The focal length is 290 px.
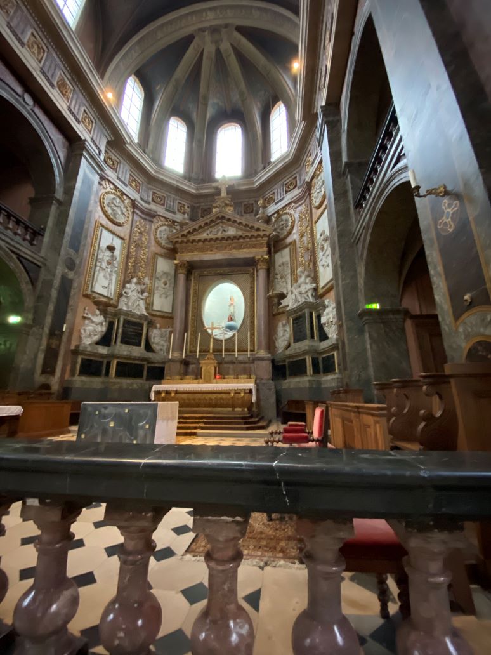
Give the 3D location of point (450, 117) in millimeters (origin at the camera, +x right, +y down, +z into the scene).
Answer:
(2119, -2178, 3031)

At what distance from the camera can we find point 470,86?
3.00m

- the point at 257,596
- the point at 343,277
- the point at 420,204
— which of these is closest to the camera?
the point at 257,596

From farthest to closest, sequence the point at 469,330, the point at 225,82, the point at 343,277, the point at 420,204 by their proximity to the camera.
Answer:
1. the point at 225,82
2. the point at 343,277
3. the point at 420,204
4. the point at 469,330

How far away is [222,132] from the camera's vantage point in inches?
599

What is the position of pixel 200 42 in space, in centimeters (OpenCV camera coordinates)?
(-203, -1291, 1325)

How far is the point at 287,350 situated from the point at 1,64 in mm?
10939

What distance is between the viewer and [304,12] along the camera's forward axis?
8.00m

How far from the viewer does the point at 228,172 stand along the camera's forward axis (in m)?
14.5

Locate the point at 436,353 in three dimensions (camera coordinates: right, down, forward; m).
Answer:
(4.34, 0.58, 6.66)

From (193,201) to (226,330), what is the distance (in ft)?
23.1

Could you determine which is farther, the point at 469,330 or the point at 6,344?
the point at 6,344

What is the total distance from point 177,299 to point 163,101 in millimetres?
9592

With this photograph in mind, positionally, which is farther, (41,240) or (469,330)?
(41,240)

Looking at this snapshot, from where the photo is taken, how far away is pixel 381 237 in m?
5.96

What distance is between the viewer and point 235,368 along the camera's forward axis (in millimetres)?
10469

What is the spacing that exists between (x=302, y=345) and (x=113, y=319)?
6.43 m

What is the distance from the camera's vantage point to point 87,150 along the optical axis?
31.4ft

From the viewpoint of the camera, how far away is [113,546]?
236cm

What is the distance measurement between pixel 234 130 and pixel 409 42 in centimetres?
1334

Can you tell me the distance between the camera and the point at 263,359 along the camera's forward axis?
33.2 ft

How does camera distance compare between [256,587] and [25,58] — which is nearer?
[256,587]

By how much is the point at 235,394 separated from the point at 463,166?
635 cm
